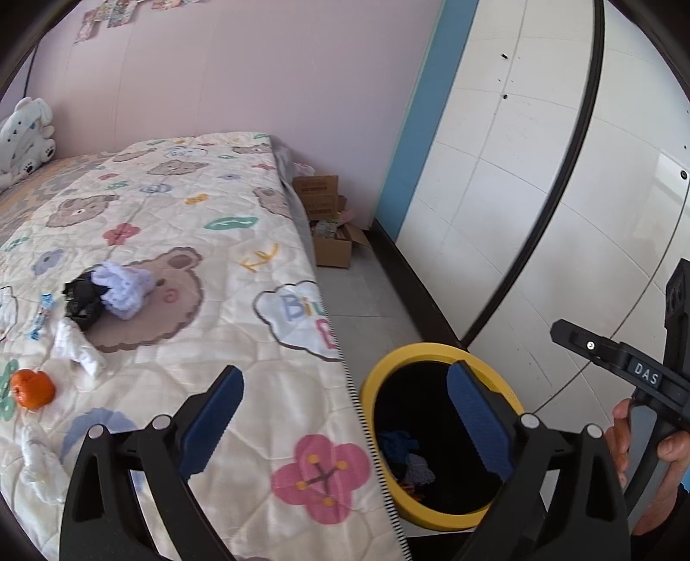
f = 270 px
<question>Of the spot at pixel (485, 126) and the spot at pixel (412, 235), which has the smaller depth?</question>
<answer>the spot at pixel (485, 126)</answer>
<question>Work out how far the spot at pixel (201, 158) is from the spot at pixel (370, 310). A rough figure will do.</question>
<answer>~1.0 metres</answer>
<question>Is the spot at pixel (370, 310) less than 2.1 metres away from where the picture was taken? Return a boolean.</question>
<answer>true</answer>
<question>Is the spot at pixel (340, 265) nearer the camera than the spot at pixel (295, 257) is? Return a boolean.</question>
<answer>false</answer>
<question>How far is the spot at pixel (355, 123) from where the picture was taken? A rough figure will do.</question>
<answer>~1.3 metres</answer>
